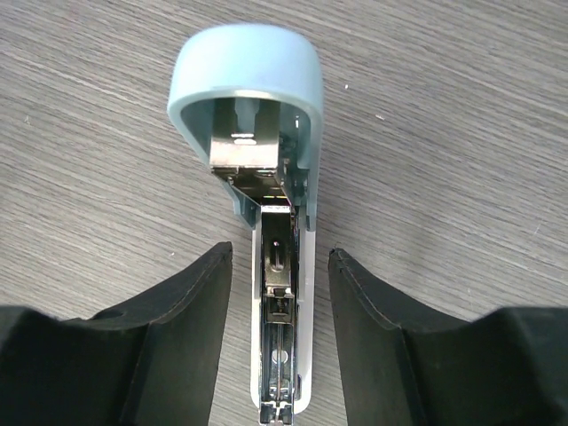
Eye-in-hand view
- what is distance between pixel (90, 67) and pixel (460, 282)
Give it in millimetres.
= 213
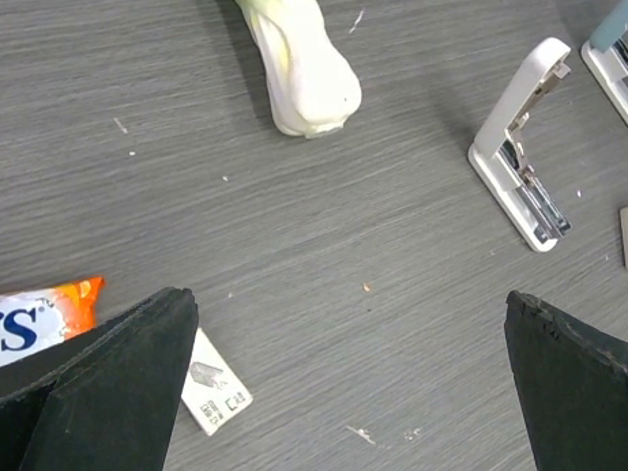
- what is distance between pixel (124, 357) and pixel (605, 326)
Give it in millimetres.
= 440
